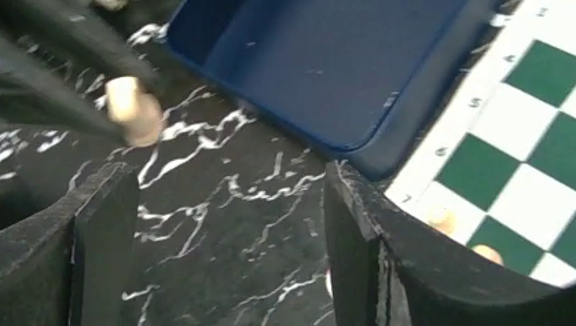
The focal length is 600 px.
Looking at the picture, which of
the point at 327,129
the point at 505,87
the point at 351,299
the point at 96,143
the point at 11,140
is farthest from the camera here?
the point at 11,140

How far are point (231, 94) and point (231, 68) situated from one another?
0.07 meters

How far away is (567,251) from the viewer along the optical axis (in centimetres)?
33.2

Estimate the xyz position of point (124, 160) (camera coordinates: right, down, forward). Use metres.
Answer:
(-0.131, -0.003, 0.474)

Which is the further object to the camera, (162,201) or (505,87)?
(162,201)

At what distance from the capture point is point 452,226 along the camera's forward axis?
1.174ft

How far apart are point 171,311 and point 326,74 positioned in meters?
0.20

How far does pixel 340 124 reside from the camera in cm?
40.7

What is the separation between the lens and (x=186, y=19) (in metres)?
0.43

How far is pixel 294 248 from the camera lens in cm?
39.4

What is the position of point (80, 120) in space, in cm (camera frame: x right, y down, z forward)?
(-7.1, -1.5, 20.1)

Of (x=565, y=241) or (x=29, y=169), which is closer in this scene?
(x=565, y=241)

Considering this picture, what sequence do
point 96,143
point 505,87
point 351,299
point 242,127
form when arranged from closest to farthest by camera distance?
point 351,299
point 505,87
point 242,127
point 96,143

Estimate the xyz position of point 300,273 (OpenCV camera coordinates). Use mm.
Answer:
(7, 69, 387)

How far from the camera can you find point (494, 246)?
34.7 centimetres

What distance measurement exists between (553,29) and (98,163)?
0.35 m

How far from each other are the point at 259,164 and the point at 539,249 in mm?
186

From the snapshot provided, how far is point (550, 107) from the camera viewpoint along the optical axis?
357mm

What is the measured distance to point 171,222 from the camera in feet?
1.44

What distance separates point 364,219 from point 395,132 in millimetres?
259

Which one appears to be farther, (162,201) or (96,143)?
(96,143)

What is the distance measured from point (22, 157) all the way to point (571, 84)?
1.440 ft

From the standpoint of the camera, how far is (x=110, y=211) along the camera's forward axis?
4.61 inches
